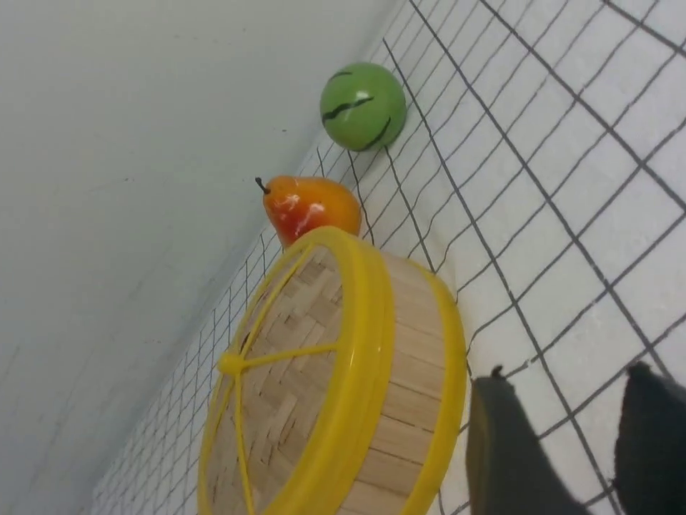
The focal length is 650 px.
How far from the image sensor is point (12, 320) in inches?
30.33

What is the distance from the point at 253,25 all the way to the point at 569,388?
0.542m

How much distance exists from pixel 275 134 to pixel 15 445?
1.789 ft

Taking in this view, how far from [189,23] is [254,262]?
276mm

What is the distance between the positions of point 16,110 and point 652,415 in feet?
2.310

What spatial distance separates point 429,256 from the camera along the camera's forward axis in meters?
0.456

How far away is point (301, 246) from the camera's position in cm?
46.7

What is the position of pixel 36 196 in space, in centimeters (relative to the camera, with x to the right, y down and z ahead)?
(-34.4, -6.9, 71.1)

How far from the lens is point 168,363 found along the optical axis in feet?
2.853

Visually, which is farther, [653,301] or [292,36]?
[292,36]

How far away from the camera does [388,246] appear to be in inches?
20.11

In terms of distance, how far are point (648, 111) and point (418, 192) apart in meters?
0.194

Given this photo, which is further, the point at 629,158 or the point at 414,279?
the point at 414,279

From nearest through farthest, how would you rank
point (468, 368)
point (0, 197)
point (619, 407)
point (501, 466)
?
point (501, 466) < point (619, 407) < point (468, 368) < point (0, 197)

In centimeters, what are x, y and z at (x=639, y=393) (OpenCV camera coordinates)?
(5.1, 2.3, 11.6)

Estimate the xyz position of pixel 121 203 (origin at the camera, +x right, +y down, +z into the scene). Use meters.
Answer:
(-0.260, -0.063, 0.746)

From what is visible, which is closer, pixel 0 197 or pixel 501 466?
pixel 501 466

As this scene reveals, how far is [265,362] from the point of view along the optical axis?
44.7 cm

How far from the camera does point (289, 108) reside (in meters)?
0.761

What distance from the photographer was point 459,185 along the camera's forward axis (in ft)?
1.492

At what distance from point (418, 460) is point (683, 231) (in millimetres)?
182

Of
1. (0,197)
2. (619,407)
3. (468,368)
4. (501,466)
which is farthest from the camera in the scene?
(0,197)

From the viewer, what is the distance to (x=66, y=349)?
812 mm
